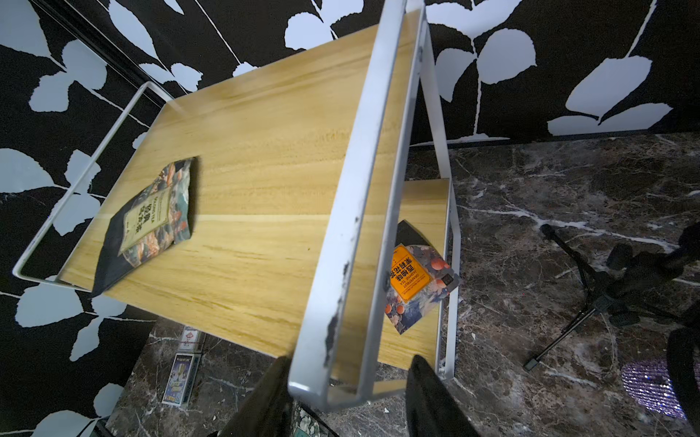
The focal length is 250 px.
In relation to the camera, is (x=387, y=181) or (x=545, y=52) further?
(x=545, y=52)

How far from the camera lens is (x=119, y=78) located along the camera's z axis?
1.901 feet

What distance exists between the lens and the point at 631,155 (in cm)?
36.4

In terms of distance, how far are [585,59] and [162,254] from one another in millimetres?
532

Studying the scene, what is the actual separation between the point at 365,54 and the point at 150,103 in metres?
0.735

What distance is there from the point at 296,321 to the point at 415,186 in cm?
24.3

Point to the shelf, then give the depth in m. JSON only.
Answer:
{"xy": [265, 151], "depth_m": 0.156}

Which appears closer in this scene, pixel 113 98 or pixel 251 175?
pixel 251 175

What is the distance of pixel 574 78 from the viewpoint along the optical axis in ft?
1.174

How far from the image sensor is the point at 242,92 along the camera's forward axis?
206 mm

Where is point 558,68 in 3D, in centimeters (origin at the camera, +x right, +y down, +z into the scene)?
(30.6, -21.1, 35.3)

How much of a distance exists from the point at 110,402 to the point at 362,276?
0.865m

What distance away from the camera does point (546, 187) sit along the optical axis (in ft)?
1.291

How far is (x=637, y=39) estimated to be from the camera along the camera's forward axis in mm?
302

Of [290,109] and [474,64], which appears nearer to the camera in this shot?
[290,109]

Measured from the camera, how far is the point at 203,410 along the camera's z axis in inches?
18.94

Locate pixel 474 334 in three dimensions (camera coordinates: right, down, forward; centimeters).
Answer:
(18.5, 14.8, 35.3)

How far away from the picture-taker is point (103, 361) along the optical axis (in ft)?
1.916
